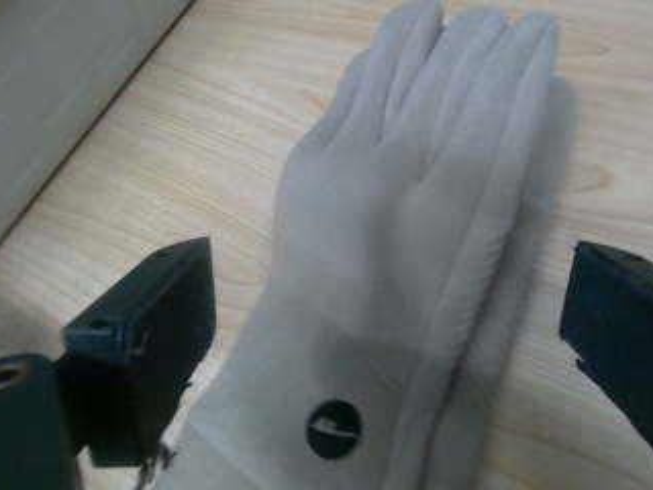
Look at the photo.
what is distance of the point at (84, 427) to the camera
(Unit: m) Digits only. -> 0.069
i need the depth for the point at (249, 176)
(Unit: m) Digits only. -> 0.205
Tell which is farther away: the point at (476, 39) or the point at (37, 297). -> point at (37, 297)
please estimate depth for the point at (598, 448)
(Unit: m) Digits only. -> 0.127
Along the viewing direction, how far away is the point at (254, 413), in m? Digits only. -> 0.126
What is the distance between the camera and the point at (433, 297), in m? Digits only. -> 0.134
